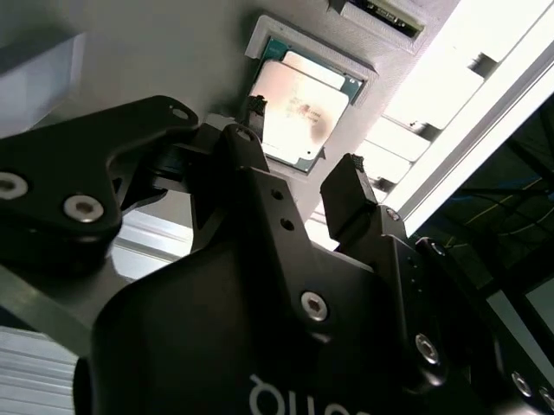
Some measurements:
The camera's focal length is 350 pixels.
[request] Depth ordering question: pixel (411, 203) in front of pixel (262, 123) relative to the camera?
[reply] No
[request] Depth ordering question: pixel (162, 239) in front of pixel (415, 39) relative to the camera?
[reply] No
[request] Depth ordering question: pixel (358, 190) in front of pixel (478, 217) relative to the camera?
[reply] Yes
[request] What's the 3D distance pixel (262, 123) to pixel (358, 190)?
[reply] Roughly 48 mm
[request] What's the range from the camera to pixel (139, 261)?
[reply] Roughly 250 mm
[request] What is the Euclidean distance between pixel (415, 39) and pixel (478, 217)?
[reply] Roughly 1360 mm
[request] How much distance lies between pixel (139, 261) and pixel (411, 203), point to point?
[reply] Roughly 194 mm
